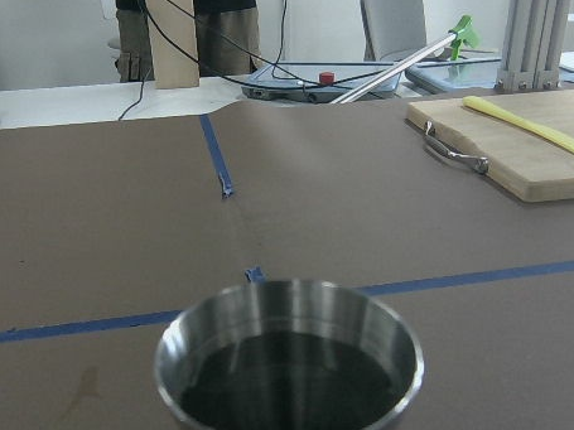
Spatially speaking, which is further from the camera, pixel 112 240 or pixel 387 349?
pixel 112 240

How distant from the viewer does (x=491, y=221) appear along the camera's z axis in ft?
1.37

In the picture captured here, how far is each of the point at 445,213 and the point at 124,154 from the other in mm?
306

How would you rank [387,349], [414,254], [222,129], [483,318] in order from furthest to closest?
[222,129]
[414,254]
[483,318]
[387,349]

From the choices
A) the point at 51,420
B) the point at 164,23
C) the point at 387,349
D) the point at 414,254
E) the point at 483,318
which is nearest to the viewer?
the point at 387,349

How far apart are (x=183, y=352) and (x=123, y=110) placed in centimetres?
100.4

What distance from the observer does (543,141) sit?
1.690 ft

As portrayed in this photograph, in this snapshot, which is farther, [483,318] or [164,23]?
[164,23]

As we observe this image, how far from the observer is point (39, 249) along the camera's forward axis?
0.39 m

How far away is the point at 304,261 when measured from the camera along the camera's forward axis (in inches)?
14.59

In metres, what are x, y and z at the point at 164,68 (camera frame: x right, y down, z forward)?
(-0.253, -0.302, 1.213)

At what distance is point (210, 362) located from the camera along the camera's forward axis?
0.16 meters

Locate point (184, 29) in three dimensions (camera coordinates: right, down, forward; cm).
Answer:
(-20.7, -37.5, 119.1)

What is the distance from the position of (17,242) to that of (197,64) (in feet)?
2.93

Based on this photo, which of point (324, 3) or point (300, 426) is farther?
point (324, 3)

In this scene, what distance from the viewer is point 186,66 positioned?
1.22 meters

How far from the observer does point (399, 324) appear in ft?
0.49

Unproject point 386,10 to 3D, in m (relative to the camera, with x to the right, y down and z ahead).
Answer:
(0.337, -0.694, 2.033)

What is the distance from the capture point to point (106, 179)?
1.640ft

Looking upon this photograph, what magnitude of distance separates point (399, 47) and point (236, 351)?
209.9 cm

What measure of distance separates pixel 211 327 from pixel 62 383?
0.488 ft

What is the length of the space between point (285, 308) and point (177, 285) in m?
0.20

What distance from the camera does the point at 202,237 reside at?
0.40m
